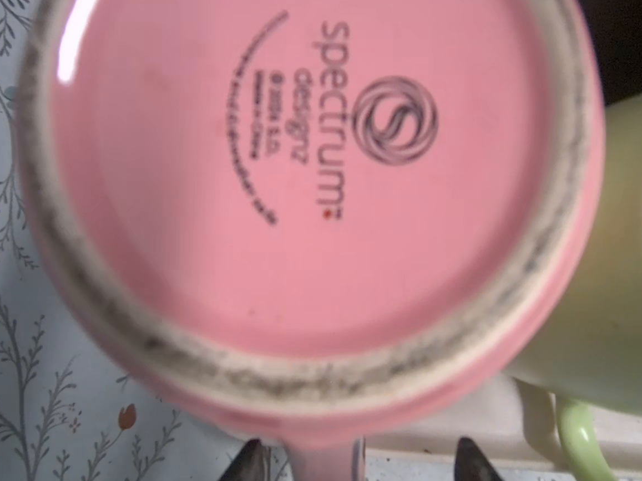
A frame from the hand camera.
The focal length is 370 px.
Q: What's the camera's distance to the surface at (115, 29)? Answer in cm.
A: 5.8cm.
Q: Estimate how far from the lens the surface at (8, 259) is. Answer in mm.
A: 180mm.
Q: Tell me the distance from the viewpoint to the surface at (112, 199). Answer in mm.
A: 53mm.
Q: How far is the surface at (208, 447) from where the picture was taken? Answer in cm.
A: 16.2cm.
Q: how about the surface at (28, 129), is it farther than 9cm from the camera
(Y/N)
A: N.
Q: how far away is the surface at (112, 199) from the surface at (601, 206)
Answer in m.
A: 0.080m.
